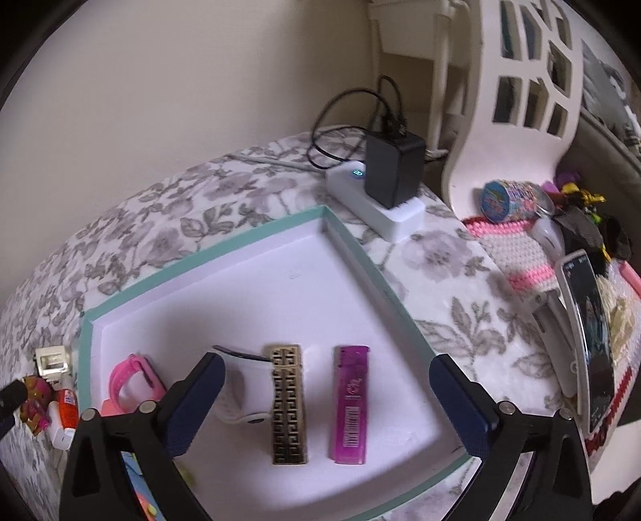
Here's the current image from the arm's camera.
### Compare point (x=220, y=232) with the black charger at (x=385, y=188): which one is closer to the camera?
the black charger at (x=385, y=188)

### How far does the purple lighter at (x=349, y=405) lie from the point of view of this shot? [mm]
around 138 millimetres

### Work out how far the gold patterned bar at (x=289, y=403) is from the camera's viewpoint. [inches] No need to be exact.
around 5 inches

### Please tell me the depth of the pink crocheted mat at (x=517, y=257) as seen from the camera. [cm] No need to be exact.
around 23 centimetres

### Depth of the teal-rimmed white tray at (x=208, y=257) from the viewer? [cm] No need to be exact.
around 21 centimetres

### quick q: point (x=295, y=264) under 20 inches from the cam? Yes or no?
yes

